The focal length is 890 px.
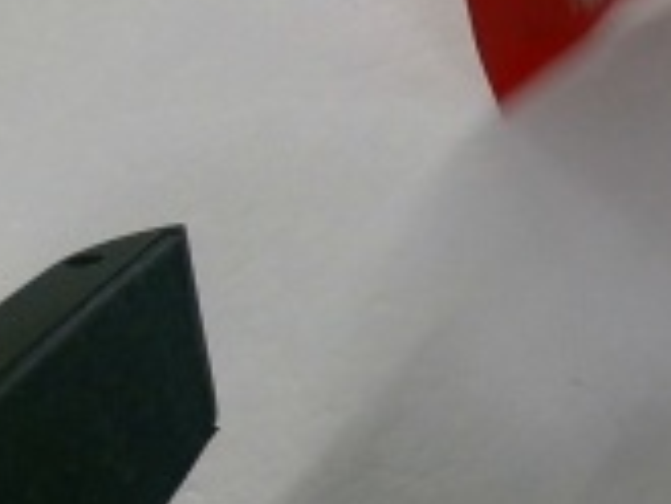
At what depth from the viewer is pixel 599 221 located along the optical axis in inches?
5.43

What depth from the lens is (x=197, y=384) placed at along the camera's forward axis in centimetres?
9.7

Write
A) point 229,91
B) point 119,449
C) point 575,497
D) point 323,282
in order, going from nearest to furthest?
point 119,449
point 575,497
point 323,282
point 229,91

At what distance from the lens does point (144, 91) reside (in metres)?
0.170

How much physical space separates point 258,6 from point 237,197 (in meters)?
0.043

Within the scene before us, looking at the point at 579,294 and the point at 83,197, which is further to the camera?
the point at 83,197

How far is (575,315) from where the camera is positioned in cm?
13.1

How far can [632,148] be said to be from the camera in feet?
0.471

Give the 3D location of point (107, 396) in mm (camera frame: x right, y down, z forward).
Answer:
(-19, 13, 84)

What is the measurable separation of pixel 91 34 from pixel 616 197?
10.2cm

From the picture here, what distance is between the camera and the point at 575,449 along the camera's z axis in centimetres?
12.1

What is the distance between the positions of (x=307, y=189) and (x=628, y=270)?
0.055m

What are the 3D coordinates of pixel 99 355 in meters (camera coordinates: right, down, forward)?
(-0.020, 0.009, 0.083)

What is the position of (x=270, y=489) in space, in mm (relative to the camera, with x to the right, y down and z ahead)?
(-9, 34, 128)

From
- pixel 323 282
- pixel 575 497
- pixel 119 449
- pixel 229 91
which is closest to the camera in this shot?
pixel 119 449

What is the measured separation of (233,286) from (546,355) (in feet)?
0.166

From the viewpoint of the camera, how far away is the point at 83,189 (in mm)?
161

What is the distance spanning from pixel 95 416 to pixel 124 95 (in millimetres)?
99

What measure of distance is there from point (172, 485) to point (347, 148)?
0.076 metres

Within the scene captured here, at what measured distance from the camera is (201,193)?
0.156 m

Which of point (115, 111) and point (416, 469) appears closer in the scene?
point (416, 469)

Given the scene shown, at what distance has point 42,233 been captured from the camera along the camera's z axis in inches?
6.22
